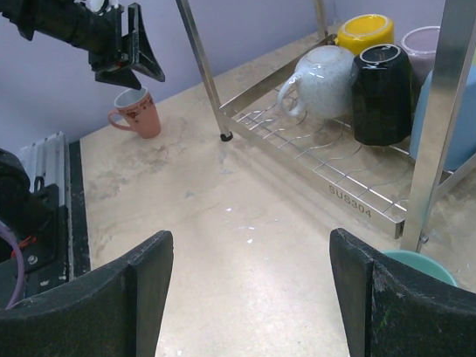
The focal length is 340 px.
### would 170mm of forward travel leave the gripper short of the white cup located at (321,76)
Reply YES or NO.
YES

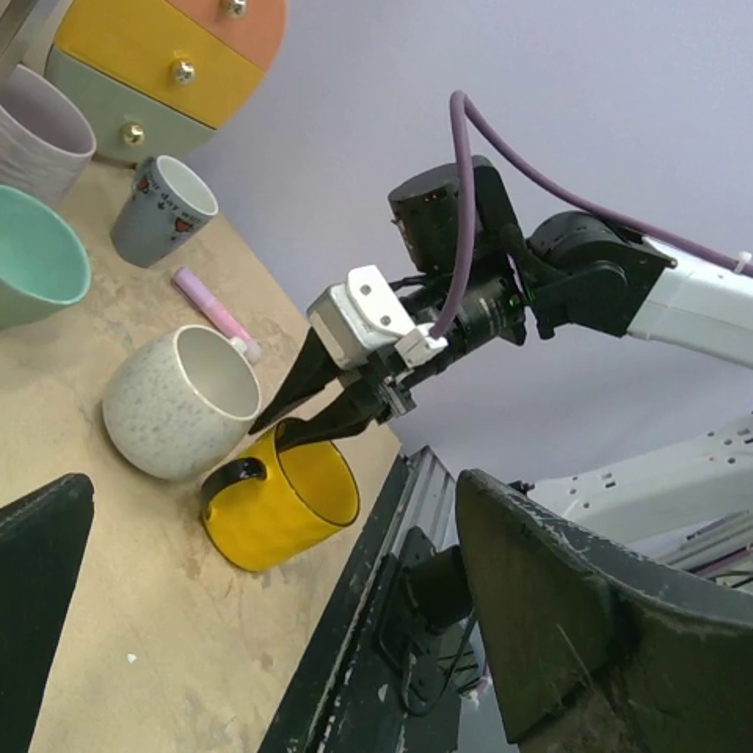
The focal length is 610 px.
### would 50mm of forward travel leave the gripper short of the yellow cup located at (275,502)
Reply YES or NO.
YES

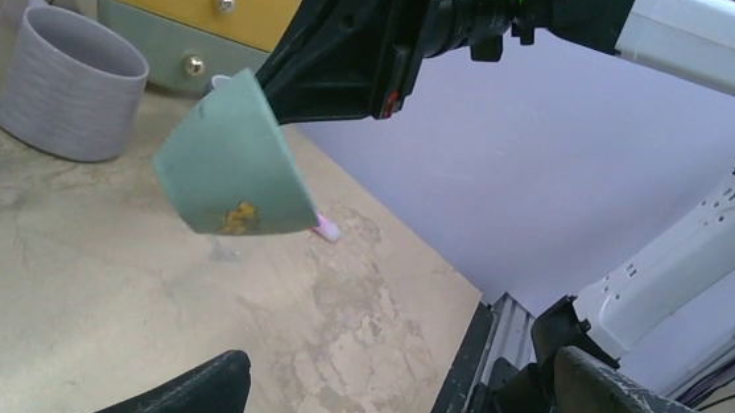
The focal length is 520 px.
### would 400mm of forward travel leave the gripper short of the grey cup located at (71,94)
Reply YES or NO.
NO

